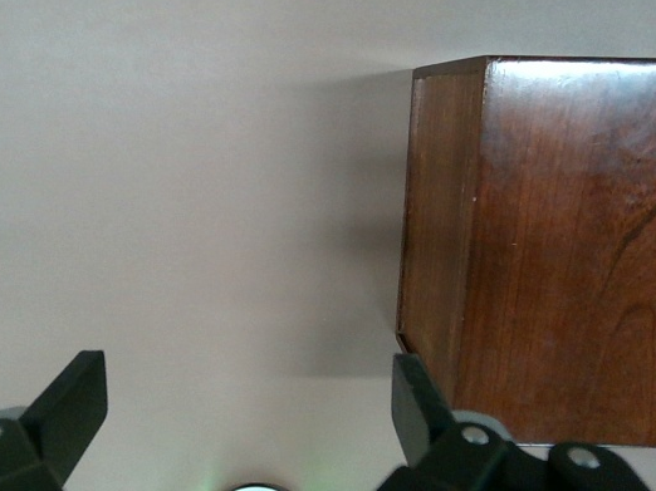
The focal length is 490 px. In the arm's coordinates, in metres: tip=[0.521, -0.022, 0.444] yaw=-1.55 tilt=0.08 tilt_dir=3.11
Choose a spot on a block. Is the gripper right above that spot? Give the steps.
Block: pixel (539, 290)
Spot straight below the gripper: (272, 185)
Gap right in the picture ≈ 0.230 m
Gap up in the picture ≈ -0.064 m
Picture right, in the arm's axes = (cos(yaw), sin(yaw)) = (cos(-1.55), sin(-1.55)) = (0.021, -1.000)
Picture up, in the arm's axes = (-sin(yaw), cos(yaw)) = (1.000, 0.021)
Move = gap right × picture right + gap up × picture up = 0.230 × (0.021, -1.000) + (-0.064) × (1.000, 0.021) = (-0.059, -0.231) m
New position = tip + move = (0.521, -0.022) + (-0.059, -0.231) = (0.462, -0.253) m
Distance to move = √((-0.059)² + (-0.231)²) = 0.238 m
Lined up (within 0.02 m)? 0.238 ≥ 0.02, so no
